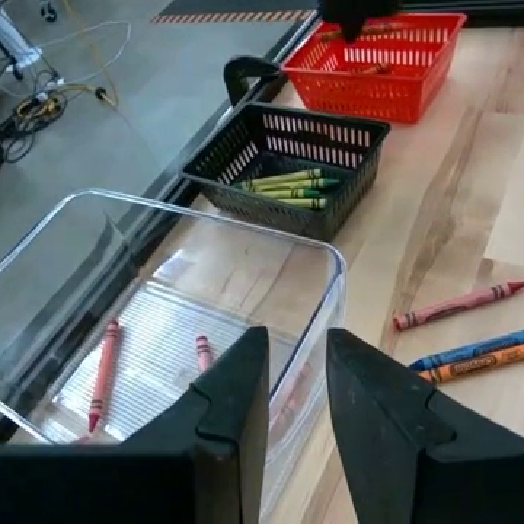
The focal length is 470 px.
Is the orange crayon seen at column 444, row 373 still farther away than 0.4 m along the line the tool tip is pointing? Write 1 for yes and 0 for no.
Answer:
0
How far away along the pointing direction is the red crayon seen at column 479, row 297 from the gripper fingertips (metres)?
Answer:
0.195 m
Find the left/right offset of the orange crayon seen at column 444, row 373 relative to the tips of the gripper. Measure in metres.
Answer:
0.107 m to the right
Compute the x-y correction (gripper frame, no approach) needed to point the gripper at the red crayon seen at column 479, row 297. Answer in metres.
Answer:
0.140 m to the right, then 0.073 m down
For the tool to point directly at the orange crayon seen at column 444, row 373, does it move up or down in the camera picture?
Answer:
down
